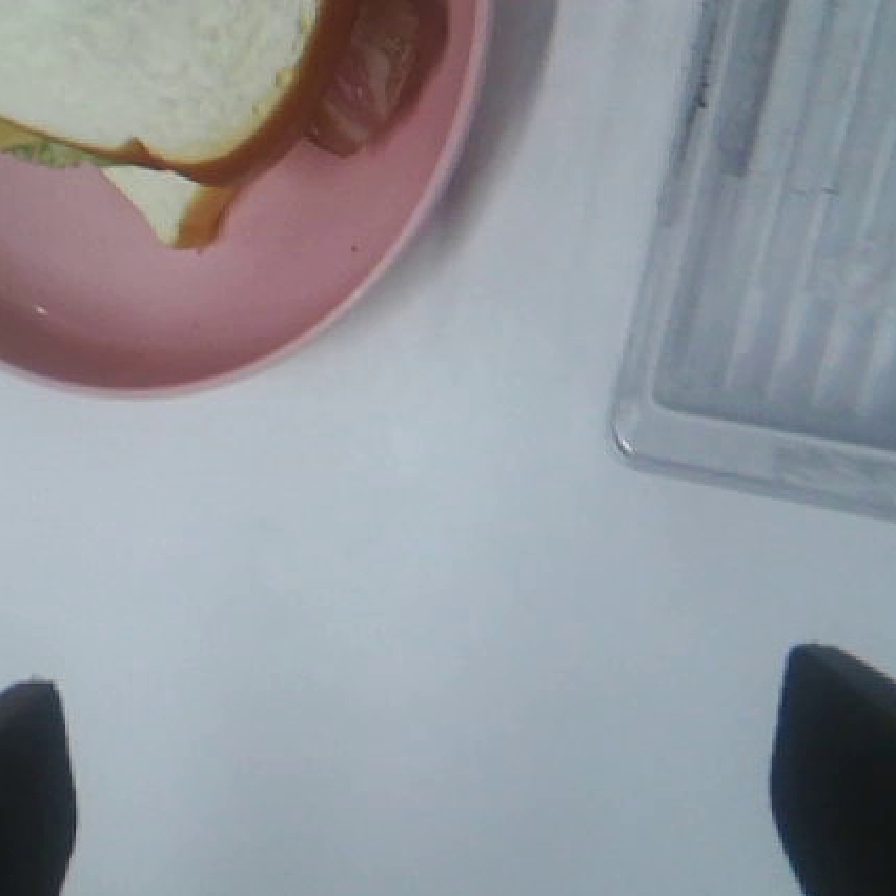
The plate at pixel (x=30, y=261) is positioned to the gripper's left.
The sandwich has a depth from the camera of 24.4 centimeters.
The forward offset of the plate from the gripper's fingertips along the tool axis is 22.0 centimeters.
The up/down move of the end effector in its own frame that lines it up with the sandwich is 6.5 centimeters up.
